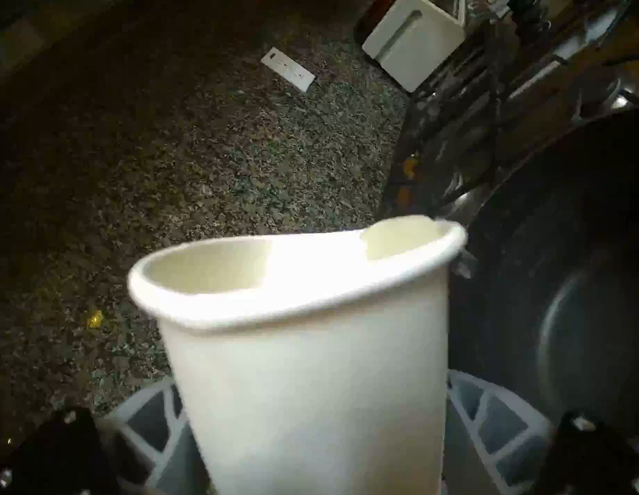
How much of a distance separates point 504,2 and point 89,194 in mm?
815

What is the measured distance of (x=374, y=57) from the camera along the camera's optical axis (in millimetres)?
879

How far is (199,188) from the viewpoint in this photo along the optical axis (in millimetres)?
515

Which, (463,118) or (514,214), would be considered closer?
(514,214)

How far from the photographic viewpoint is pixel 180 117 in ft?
1.790

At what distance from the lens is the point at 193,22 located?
64.3 centimetres

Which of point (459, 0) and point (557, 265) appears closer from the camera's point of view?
point (557, 265)

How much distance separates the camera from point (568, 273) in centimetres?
19.6

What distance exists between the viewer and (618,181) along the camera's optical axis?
0.155 meters

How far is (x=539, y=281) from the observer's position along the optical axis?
0.654 ft

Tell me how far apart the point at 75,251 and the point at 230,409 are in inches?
17.49

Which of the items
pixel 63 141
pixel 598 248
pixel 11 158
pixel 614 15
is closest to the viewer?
pixel 598 248

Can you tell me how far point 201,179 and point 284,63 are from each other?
372mm

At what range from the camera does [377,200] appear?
702 millimetres

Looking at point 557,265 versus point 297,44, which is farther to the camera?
point 297,44

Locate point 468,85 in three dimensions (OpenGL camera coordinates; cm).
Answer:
(25.7, 28.3, -56.4)

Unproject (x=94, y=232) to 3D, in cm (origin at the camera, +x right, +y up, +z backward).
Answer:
(-29.0, 2.1, -41.6)

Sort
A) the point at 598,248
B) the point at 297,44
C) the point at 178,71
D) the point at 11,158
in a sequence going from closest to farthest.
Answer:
the point at 598,248
the point at 11,158
the point at 178,71
the point at 297,44

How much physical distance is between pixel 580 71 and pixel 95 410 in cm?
65.9

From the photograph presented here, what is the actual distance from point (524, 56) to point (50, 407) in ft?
2.500

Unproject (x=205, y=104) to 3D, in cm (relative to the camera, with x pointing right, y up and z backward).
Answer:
(-19.7, 25.1, -58.2)

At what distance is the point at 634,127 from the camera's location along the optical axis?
0.129 metres

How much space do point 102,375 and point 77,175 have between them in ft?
0.878
